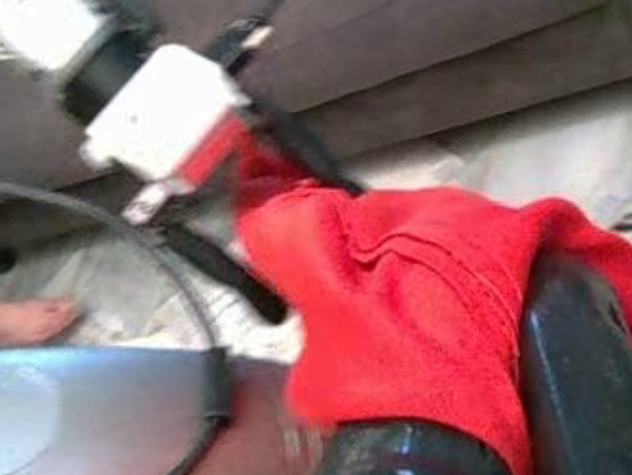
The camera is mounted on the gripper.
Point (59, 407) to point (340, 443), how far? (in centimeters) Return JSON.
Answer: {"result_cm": 25.7}
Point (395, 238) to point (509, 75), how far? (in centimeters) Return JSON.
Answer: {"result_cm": 100.7}
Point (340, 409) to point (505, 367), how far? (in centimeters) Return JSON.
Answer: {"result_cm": 1.4}
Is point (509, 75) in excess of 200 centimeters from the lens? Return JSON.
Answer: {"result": false}
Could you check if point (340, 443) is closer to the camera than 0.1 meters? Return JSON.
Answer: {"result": true}
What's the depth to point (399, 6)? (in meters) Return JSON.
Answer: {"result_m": 0.944}
